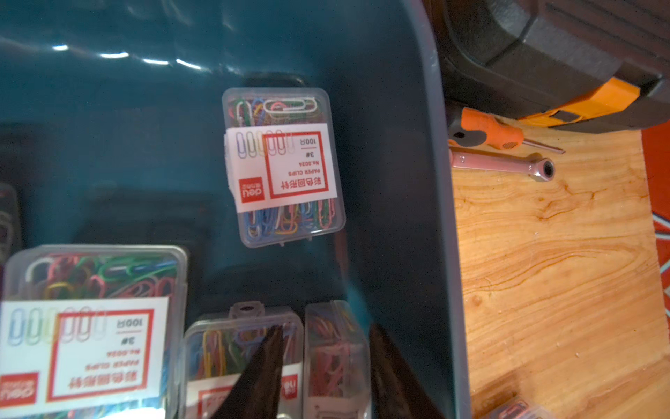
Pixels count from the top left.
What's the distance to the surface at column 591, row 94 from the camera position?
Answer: 0.148 meters
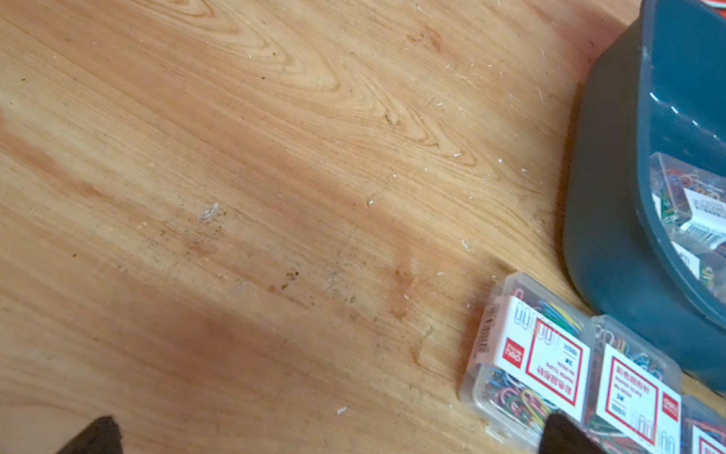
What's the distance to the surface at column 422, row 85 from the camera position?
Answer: 0.283 meters
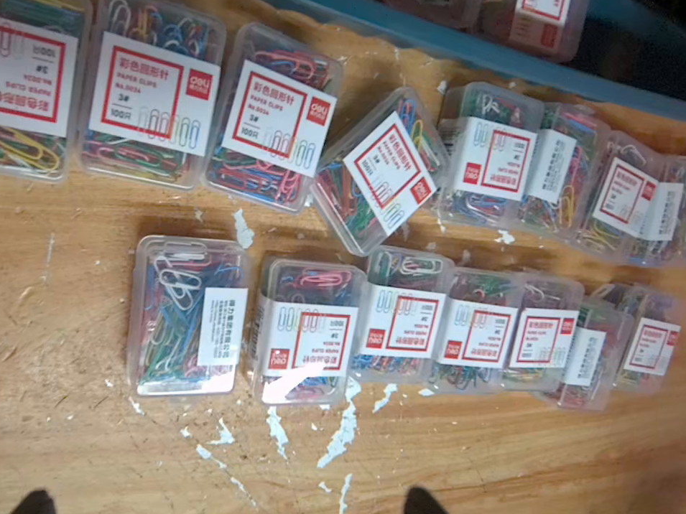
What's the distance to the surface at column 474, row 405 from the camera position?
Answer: 0.358 meters
